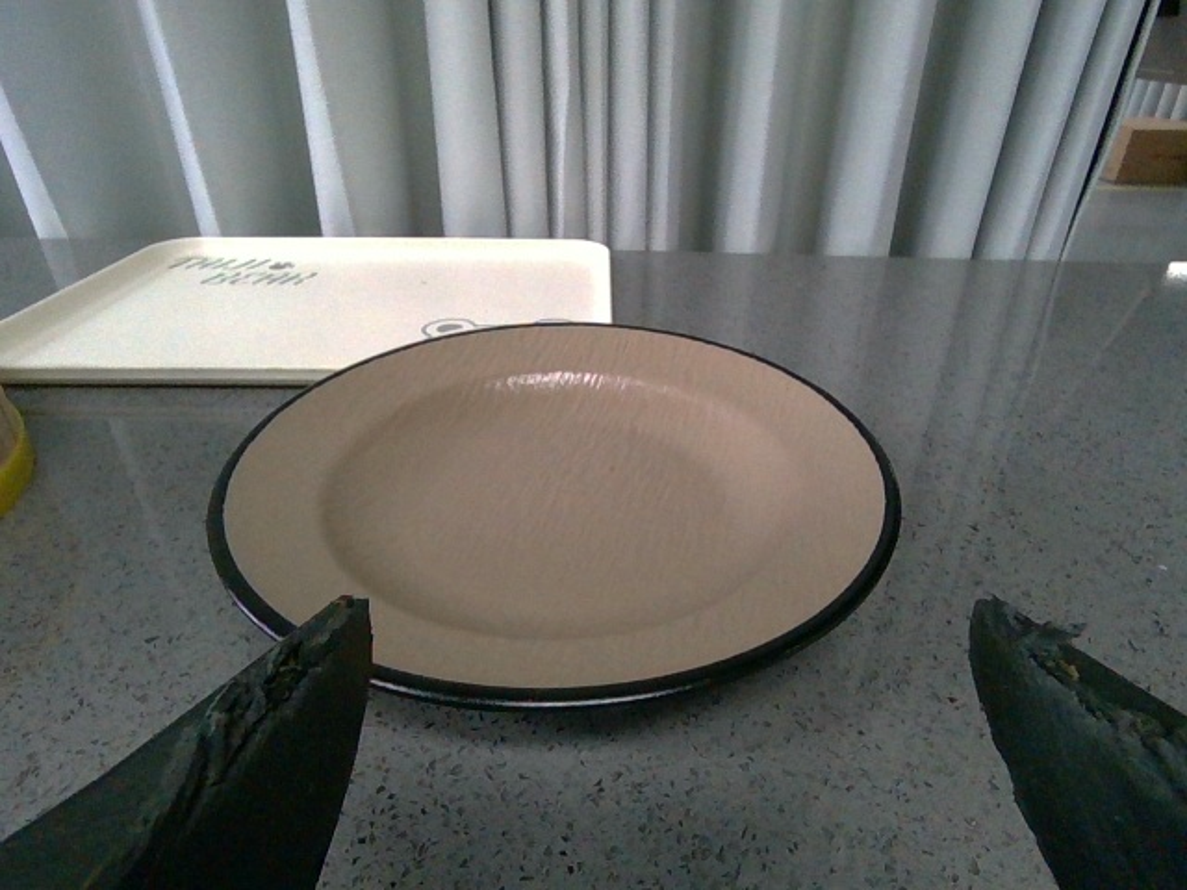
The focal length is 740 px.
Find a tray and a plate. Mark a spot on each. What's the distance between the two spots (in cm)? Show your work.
Tray: at (195, 310), depth ~ 51.3 cm
Plate: at (575, 514), depth ~ 27.8 cm
Difference in the image plane ~ 29.8 cm
Depth difference = 51.3 - 27.8 = 23.5 cm
Total distance = sqrt(difference in the image plane**2 + depth difference**2) = sqrt(29.8**2 + 23.5**2) = 38.0 cm
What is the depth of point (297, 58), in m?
0.581
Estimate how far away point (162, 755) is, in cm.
6.9
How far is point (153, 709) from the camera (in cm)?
21.7
